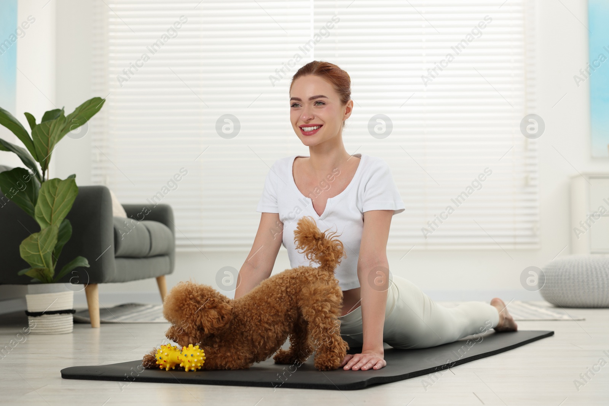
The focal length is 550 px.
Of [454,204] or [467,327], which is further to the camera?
[454,204]

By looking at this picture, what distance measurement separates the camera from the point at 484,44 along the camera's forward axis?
4.39 m

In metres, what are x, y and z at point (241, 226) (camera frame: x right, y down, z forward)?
(-0.49, 0.18, 4.32)

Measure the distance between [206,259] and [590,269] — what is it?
2.70 metres

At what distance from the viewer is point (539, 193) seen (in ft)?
14.1

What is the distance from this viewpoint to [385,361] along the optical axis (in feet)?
5.25

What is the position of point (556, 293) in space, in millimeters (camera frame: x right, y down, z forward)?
(1606, 577, 3508)

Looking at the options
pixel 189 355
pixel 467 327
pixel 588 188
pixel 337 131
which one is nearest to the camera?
pixel 189 355

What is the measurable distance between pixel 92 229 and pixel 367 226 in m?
1.63

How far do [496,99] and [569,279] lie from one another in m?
1.60

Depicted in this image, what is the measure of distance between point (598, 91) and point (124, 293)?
4.02 m

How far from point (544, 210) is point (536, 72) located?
1103 mm

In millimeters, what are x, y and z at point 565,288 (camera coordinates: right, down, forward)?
(1645, 537, 3469)

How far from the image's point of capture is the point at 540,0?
4383 mm

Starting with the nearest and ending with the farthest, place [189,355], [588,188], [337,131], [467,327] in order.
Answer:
[189,355] < [337,131] < [467,327] < [588,188]

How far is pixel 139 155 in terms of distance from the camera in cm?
438

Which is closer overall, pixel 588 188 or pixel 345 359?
pixel 345 359

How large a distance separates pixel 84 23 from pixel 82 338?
9.95ft

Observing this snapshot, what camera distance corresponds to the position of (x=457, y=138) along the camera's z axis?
14.3 ft

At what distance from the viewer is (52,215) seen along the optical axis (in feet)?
8.00

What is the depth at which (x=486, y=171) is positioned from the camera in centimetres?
432

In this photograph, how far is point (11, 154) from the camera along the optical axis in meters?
3.46

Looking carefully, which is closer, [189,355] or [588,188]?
[189,355]
